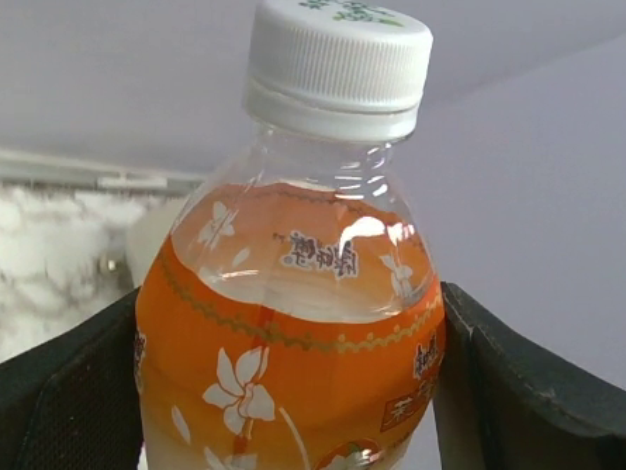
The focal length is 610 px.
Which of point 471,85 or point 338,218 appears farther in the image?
point 471,85

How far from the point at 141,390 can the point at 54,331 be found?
0.51m

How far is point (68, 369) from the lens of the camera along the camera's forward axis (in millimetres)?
92

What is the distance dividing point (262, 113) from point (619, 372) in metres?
0.84

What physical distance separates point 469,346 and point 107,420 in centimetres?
6.4

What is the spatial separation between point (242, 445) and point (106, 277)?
0.59 m

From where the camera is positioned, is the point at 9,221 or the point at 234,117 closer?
the point at 9,221

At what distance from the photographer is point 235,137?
2.432 ft

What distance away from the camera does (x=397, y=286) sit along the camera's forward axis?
10.7 cm

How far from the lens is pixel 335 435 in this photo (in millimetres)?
104

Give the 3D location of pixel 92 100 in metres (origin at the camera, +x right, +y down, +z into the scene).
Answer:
(-0.196, -0.120, 0.541)

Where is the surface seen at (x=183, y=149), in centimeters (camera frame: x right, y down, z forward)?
(-15.6, -10.3, 73.6)

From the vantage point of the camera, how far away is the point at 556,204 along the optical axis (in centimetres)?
82.5

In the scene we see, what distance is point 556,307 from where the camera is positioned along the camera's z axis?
0.83 meters

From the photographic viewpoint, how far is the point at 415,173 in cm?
90.2

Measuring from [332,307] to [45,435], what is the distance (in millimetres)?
45

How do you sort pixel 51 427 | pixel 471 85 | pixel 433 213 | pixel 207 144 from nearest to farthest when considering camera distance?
pixel 51 427, pixel 207 144, pixel 471 85, pixel 433 213

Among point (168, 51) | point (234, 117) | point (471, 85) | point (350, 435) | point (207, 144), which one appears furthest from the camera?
point (471, 85)

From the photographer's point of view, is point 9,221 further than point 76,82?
Yes

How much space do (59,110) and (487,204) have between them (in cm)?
57.6

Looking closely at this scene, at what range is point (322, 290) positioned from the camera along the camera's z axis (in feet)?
0.33

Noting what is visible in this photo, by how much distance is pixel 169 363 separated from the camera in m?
0.10

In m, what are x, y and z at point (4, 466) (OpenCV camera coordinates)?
(-0.036, 0.027, 0.072)
